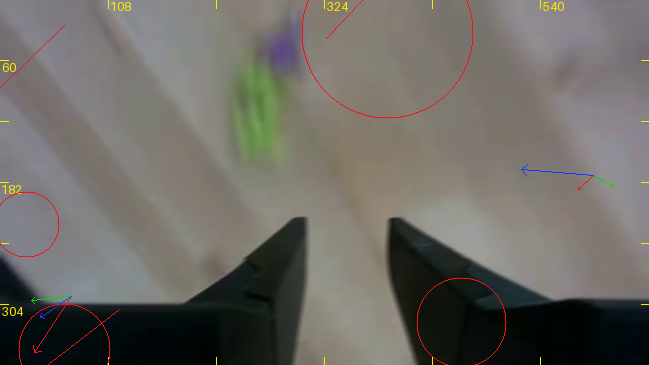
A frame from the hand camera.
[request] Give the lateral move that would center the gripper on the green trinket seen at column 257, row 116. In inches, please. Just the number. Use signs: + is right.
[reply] -1.6
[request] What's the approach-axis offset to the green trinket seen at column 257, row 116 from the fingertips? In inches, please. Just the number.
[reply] 1.9
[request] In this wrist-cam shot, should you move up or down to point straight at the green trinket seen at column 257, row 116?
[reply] up
